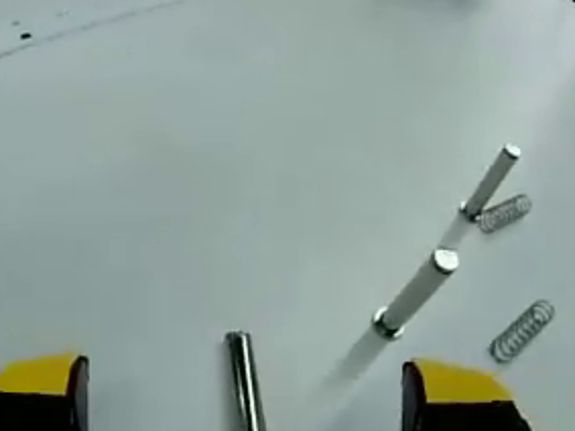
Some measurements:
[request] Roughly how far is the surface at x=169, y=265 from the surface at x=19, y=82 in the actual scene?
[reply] about 19.1 centimeters
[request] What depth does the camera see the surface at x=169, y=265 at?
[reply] about 19.8 centimeters
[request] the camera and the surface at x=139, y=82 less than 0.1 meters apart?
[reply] no
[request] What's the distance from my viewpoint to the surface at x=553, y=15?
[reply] about 88.1 centimeters
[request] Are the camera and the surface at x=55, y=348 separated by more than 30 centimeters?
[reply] no
